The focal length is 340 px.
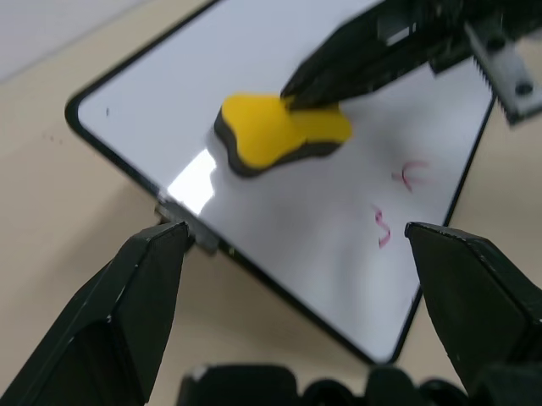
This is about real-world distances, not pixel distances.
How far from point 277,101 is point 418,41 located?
6.7 cm

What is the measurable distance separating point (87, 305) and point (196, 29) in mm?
169

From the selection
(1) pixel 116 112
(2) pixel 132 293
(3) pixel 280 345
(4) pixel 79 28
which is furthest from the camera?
(4) pixel 79 28

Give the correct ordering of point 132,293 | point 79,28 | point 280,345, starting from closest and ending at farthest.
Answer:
1. point 132,293
2. point 280,345
3. point 79,28

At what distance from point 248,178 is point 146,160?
0.050 meters

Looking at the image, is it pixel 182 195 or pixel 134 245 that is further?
pixel 182 195

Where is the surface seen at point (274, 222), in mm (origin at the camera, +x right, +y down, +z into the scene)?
(2, 9, 168)

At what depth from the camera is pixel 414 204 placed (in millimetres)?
207

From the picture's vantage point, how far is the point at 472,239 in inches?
3.07

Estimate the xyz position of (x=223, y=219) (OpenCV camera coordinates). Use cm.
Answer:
(-2.3, 0.7, 15.8)

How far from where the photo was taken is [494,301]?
0.218ft

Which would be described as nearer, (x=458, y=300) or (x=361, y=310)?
(x=458, y=300)

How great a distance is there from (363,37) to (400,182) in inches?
3.78

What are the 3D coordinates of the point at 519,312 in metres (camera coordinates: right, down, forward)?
(0.046, 0.020, 0.061)

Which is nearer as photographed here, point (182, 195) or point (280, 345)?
point (182, 195)

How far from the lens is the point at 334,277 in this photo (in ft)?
0.561

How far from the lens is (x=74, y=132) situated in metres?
0.143

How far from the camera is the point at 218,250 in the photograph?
0.153m

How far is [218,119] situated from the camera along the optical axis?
15.6 cm

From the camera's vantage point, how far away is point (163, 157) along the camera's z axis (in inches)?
6.11

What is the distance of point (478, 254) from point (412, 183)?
0.482 ft

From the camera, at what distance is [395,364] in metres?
0.168

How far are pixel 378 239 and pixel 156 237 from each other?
0.457ft
